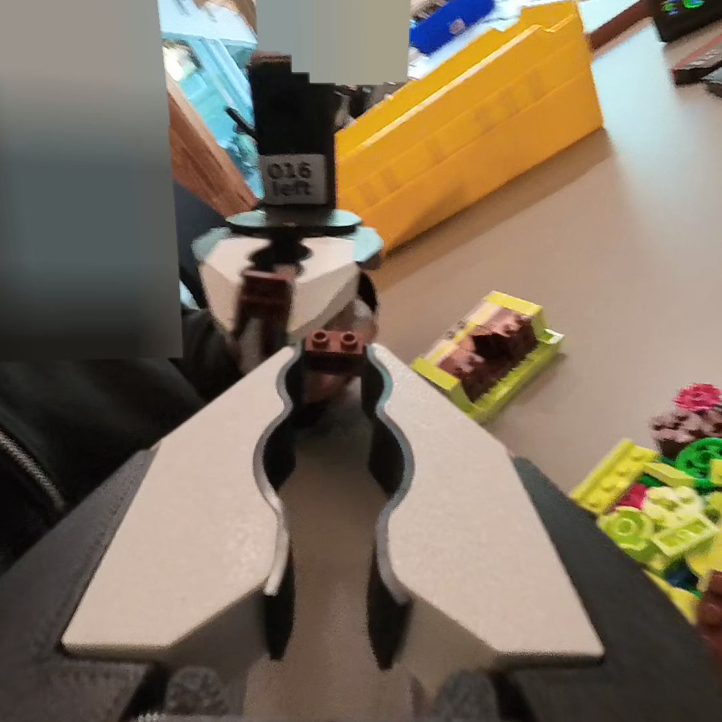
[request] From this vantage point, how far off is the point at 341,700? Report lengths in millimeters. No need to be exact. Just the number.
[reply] 188
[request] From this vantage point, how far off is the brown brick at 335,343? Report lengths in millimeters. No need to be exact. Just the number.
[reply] 144
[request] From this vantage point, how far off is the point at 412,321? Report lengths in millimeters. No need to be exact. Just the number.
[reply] 401
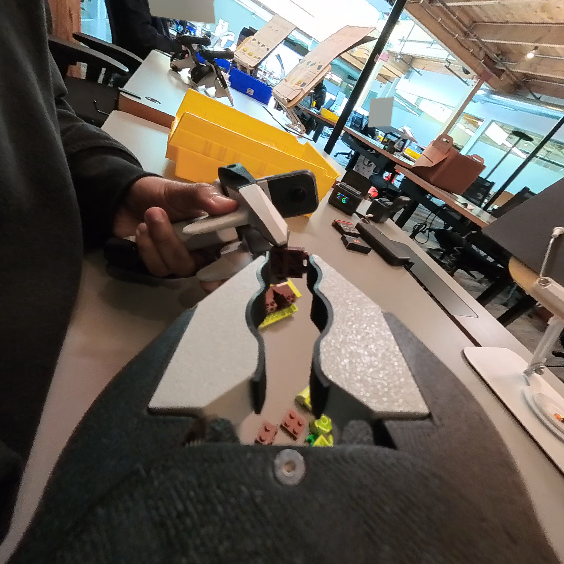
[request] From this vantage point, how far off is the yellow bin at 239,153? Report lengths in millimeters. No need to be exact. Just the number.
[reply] 443
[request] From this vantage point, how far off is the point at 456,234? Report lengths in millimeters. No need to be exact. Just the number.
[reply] 1840
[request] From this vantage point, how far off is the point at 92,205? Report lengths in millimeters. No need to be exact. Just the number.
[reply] 251
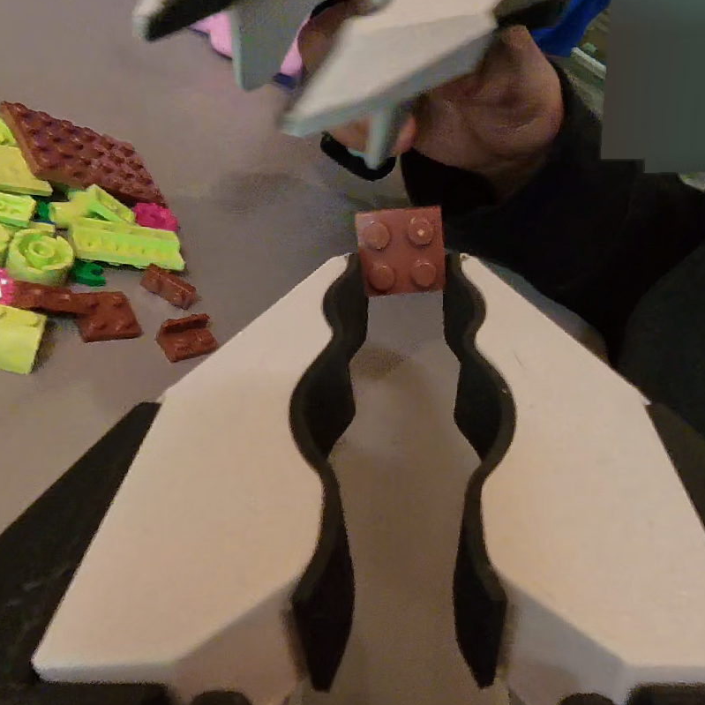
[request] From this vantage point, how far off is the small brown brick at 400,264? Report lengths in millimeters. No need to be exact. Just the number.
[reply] 133
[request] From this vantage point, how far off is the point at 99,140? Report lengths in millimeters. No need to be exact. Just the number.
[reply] 254
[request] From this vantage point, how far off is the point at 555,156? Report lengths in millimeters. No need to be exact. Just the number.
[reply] 303
